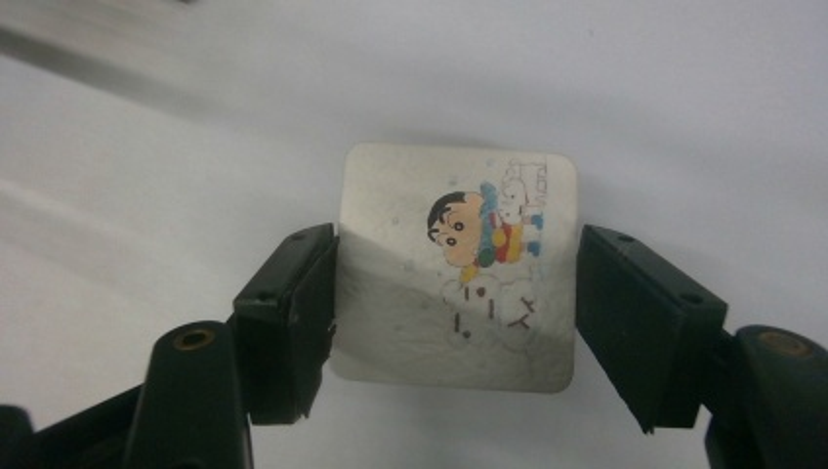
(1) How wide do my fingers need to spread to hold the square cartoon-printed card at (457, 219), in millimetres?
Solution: About 48 mm.
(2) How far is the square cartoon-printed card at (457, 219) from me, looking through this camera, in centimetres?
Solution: I'd estimate 8.7 cm.
